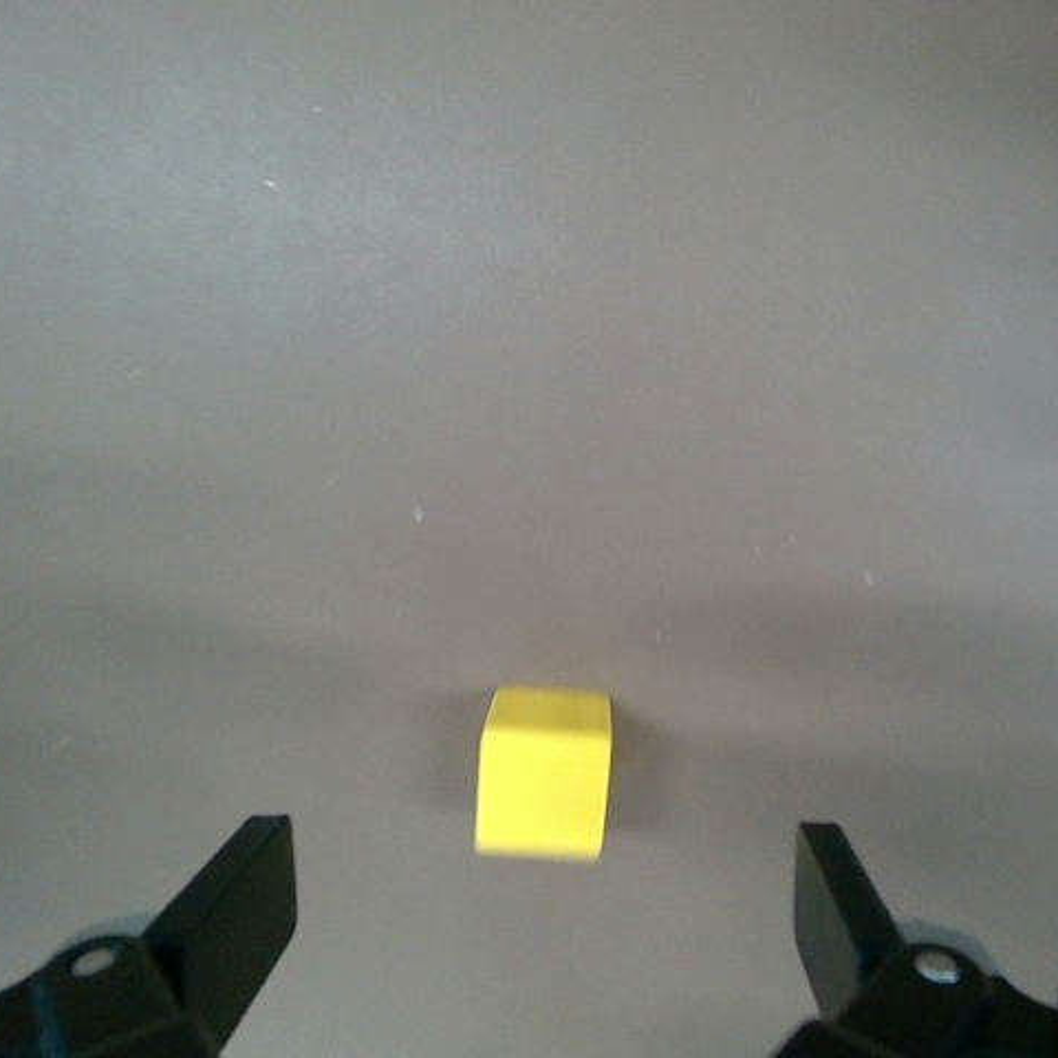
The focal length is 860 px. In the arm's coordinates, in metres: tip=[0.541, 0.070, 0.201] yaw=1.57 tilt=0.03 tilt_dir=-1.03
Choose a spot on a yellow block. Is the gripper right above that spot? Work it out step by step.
Yellow block: at (547, 737)
Spot straight below the gripper: (593, 609)
Error right in the picture ≈ -0.016 m
Error up in the picture ≈ -0.037 m
Picture right, in the arm's axes = (cos(yaw), sin(yaw)) = (cos(1.57), sin(1.57)) = (0.001, 1.000)
Picture up, in the arm's axes = (-sin(yaw), cos(yaw)) = (-1.000, 0.001)
Move = error right × picture right + error up × picture up = -0.016 × (0.001, 1.000) + (-0.037) × (-1.000, 0.001) = (0.037, -0.016) m
Target = tip + move = (0.541, 0.070) + (0.037, -0.016) = (0.578, 0.054) m
Length of the move = √(0.037² + (-0.016)²) = 0.040 m
Lined up (within 0.02 m)? 0.040 ≥ 0.02, so no
